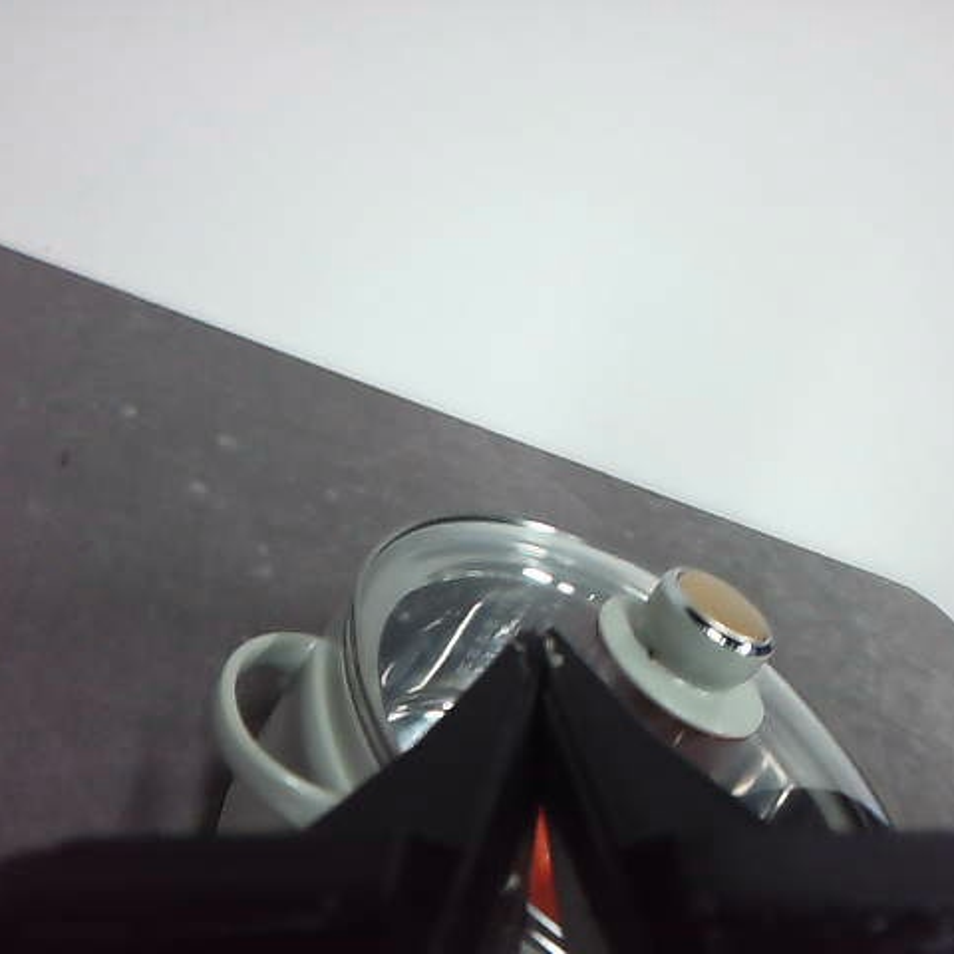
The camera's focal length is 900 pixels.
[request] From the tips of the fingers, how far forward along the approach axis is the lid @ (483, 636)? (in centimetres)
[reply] 24.3 cm more.
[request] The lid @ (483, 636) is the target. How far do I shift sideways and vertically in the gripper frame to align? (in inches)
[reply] Move the gripper 1.0 in left and 5.5 in down.
